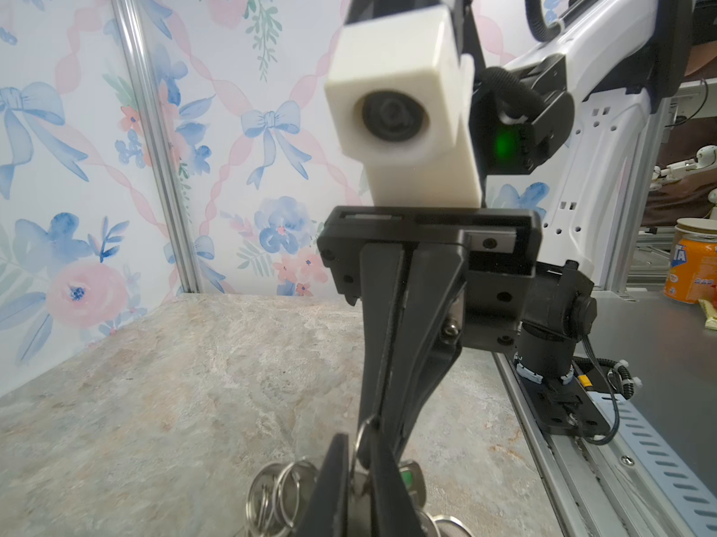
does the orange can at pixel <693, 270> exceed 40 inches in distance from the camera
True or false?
false
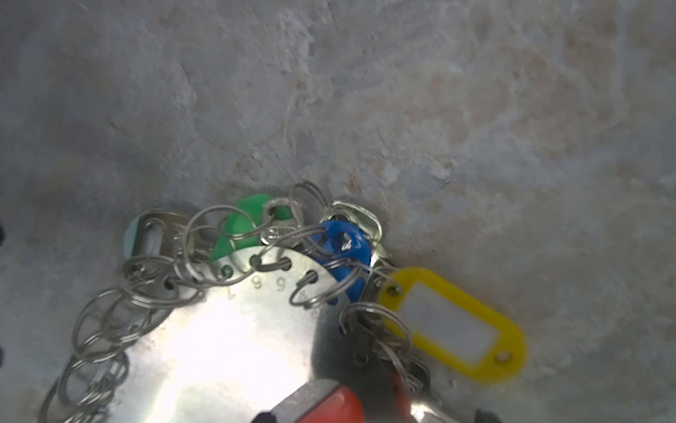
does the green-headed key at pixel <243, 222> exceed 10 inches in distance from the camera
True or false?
false
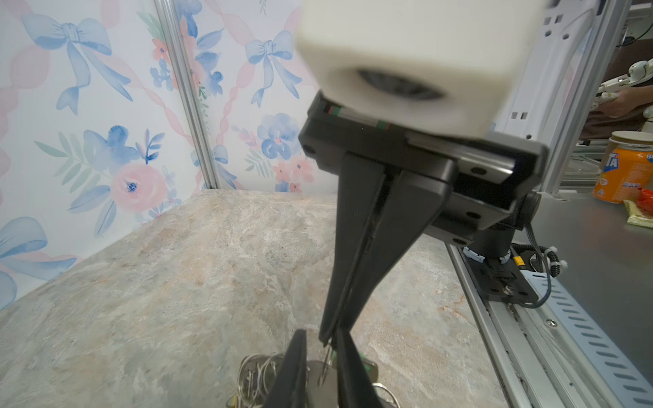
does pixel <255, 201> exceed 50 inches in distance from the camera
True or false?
false
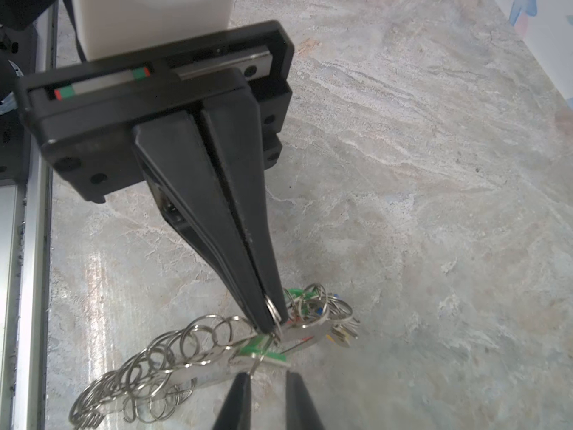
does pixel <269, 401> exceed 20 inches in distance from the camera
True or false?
false
